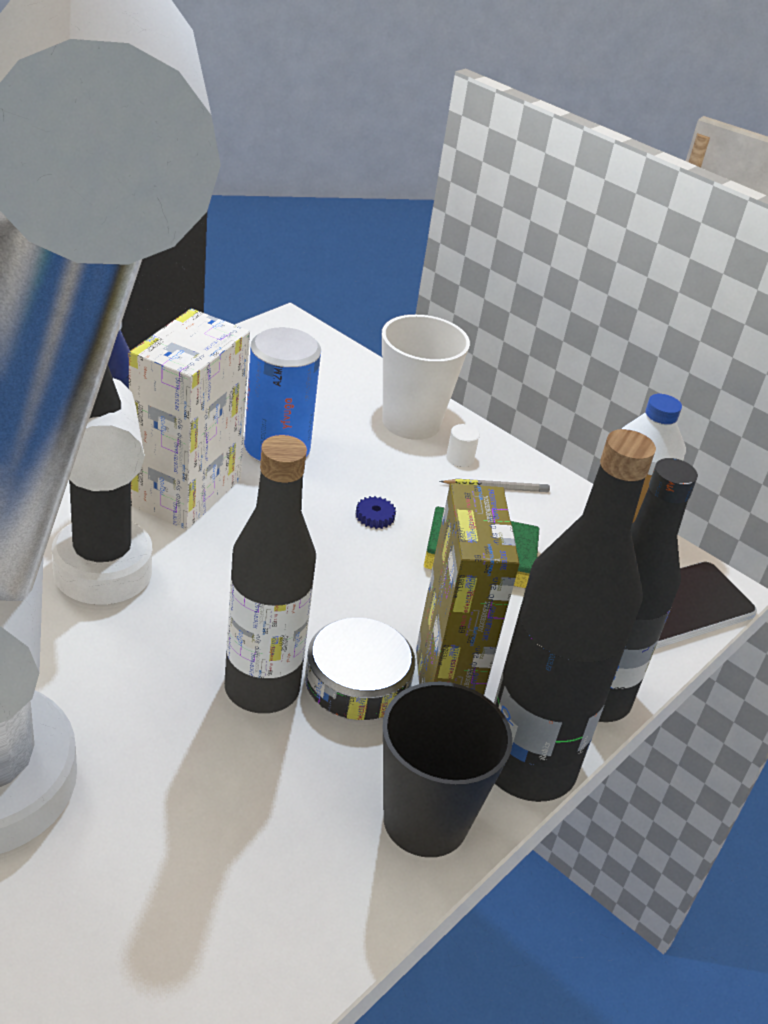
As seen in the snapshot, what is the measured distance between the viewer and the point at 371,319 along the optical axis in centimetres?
323.7

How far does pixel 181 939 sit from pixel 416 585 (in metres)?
0.39

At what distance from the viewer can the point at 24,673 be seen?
26.96 inches

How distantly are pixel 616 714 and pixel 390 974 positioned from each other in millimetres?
290

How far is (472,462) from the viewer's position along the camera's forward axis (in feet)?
3.88

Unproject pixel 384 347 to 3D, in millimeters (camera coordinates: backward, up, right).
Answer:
(-1159, 163, 0)

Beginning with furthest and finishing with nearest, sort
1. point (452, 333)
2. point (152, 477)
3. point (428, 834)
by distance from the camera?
point (452, 333) > point (152, 477) > point (428, 834)

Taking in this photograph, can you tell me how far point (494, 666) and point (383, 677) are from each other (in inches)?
4.63

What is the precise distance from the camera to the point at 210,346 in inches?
38.90

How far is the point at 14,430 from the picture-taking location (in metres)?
0.60

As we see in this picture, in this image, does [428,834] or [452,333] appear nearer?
[428,834]

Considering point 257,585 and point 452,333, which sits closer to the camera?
point 257,585

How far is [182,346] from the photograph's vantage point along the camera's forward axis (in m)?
0.98

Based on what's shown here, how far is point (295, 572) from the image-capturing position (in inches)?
32.14

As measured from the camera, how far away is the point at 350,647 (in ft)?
3.01

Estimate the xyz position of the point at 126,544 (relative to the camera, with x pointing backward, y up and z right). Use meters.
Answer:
(-0.962, -0.027, -0.211)

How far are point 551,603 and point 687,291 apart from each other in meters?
0.69
